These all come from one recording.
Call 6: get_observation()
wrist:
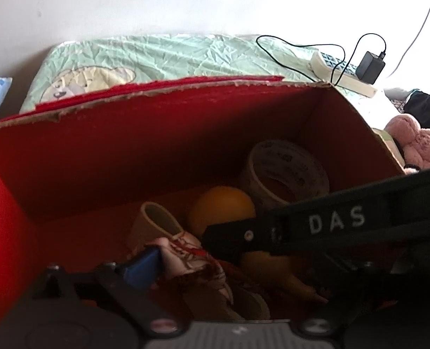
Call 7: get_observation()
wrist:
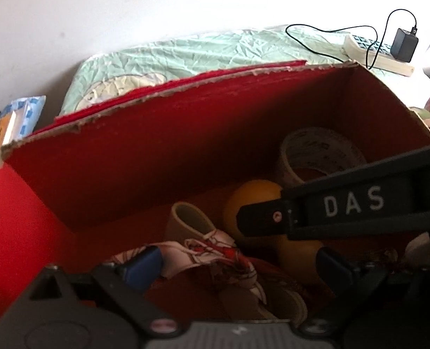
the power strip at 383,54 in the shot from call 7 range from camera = 16 inches
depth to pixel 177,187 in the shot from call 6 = 10 inches
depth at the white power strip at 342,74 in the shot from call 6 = 19 inches
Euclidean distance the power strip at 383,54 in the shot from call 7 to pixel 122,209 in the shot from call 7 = 21 inches
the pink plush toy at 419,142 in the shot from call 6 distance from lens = 11 inches
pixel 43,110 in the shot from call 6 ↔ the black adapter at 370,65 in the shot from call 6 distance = 22 inches
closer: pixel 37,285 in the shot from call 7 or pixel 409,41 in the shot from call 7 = Pixel 37,285 in the shot from call 7
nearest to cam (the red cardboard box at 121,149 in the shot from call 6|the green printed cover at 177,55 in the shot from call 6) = The red cardboard box
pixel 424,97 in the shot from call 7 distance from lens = 15 inches
